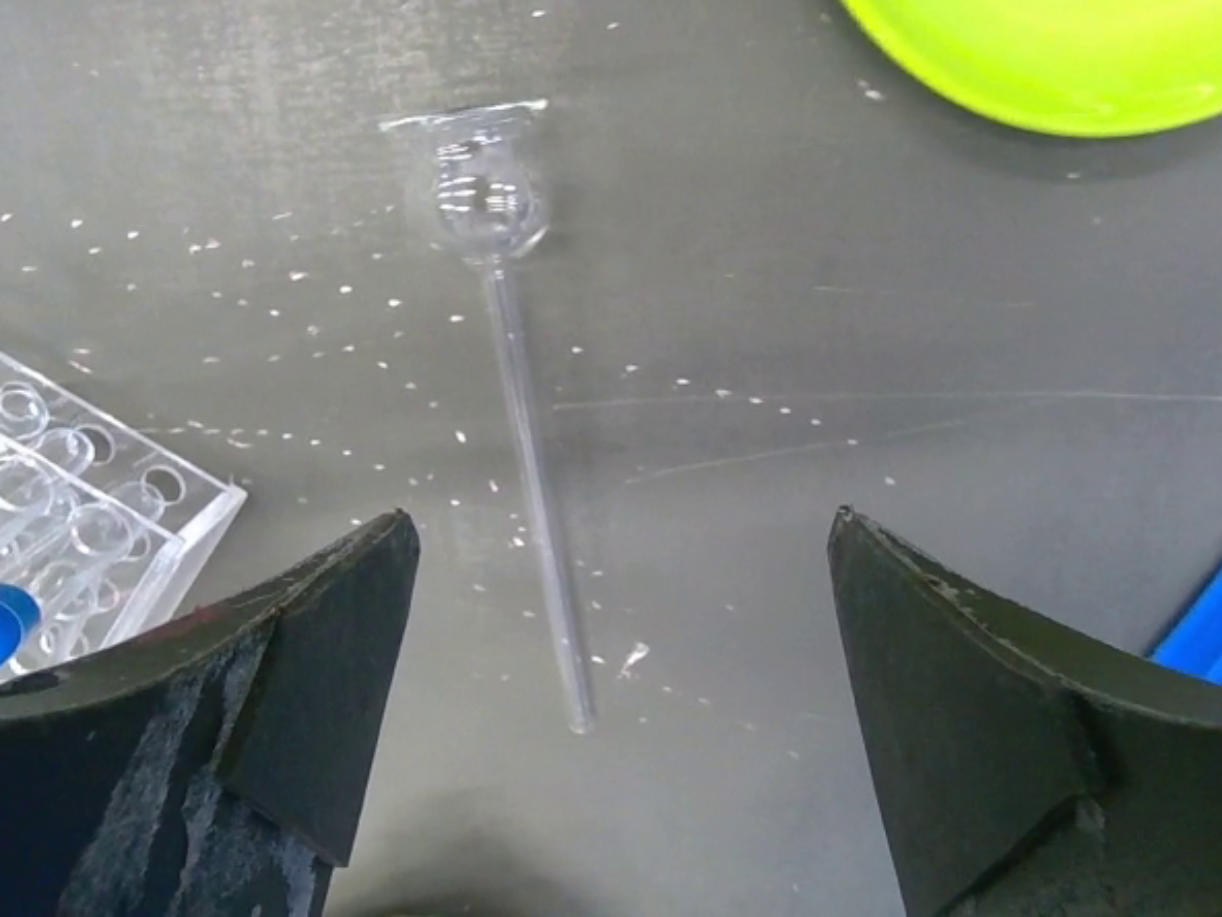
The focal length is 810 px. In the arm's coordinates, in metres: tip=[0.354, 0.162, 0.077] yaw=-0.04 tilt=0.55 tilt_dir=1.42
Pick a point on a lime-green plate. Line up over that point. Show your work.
Lime-green plate: at (1066, 29)
Going straight down, the gripper lands at: (608, 425)
Offset right in the picture ≈ 0.100 m
Offset up in the picture ≈ 0.094 m
Picture right, in the arm's axes = (cos(yaw), sin(yaw)) = (cos(-0.04), sin(-0.04)) = (0.999, -0.040)
Picture up, in the arm's axes = (-sin(yaw), cos(yaw)) = (0.040, 0.999)
Move = offset right × picture right + offset up × picture up = 0.100 × (0.999, -0.040) + 0.094 × (0.040, 0.999) = (0.104, 0.090) m
New position = tip + move = (0.354, 0.162) + (0.104, 0.090) = (0.458, 0.252) m
Length of the move = √(0.104² + 0.090²) = 0.138 m
Already lined up (within 0.02 m)? 0.138 ≥ 0.02, so no
